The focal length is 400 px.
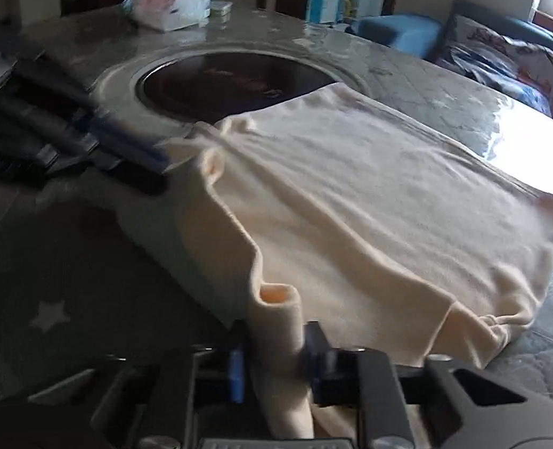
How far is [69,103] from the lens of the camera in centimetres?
19.2

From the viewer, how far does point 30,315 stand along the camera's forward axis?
17.9 centimetres

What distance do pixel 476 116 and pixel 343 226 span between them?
33.5 centimetres

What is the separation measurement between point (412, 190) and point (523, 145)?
23.6cm

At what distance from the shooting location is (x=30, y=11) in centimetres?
331.7

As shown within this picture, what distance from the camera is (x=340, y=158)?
1.013 ft

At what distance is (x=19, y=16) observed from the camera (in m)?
3.26

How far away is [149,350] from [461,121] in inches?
16.37

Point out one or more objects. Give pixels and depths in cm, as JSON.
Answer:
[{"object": "tissue box", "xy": [172, 5], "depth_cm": 56.8}, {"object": "garment", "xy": [361, 196], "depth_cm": 27.3}]

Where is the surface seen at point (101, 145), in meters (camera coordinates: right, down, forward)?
(-0.089, -0.040, 0.184)

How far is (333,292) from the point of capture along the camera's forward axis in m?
0.19

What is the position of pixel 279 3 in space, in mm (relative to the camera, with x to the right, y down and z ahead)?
(21, -1604, 2550)

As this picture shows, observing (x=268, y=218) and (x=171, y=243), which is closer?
(x=171, y=243)

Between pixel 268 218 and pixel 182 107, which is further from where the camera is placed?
pixel 182 107

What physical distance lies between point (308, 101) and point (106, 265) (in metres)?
0.27

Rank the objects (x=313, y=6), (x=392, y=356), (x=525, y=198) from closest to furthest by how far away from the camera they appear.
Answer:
(x=392, y=356), (x=525, y=198), (x=313, y=6)

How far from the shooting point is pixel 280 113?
0.36 metres

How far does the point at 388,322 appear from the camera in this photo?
0.18 meters
